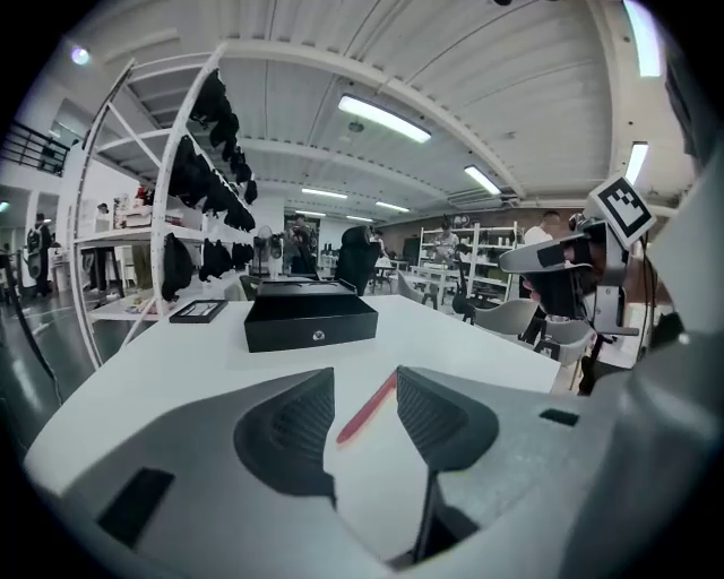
Depth of the spot at (222, 217) from the viewer (metres)? A rough figure will do. Digits only. 1.1
How far into the scene is the spot at (284, 179), counting from the camera (metres)? A rough figure will do. Digits only. 3.7
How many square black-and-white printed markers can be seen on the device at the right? There is one black-and-white marker visible on it.
Say which is nearer to the lens: the spot located at (367, 406) or the spot at (229, 158). spot located at (367, 406)
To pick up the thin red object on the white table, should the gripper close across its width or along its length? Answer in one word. Width
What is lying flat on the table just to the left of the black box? A flat, dark, rectangular item that looks like a tray or frame is lying to the left of the box.
